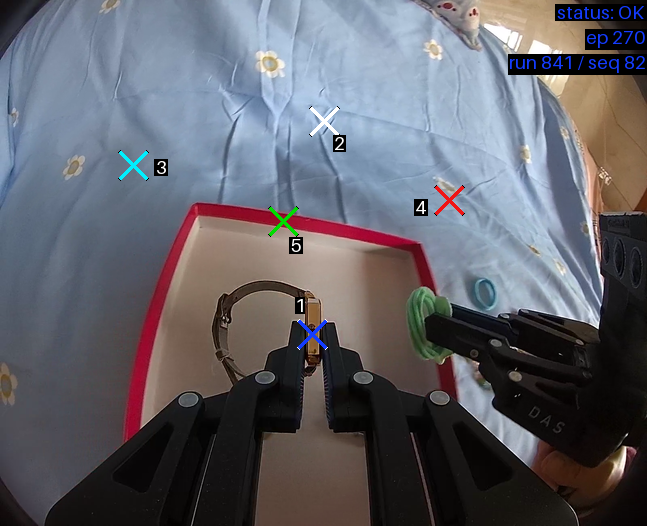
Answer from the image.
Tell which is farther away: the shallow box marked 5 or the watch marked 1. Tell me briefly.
Looks like the shallow box.

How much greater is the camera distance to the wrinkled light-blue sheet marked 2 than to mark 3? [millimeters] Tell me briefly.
Looks like 73 mm.

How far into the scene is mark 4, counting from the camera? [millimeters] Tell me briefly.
Approximately 317 mm.

